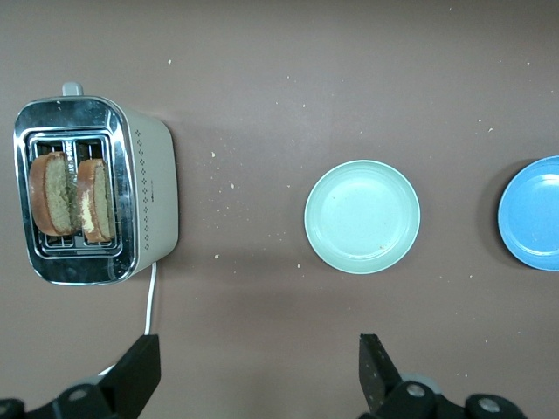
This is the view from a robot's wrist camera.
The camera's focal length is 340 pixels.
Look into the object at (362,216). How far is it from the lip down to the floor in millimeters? 13
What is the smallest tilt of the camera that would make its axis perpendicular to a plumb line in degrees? 84
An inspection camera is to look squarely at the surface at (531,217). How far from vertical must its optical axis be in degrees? 1
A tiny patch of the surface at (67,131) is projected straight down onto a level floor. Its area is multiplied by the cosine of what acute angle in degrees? 6
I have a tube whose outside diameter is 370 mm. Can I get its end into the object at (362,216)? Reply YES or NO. NO.
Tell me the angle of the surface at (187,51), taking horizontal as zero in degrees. 0
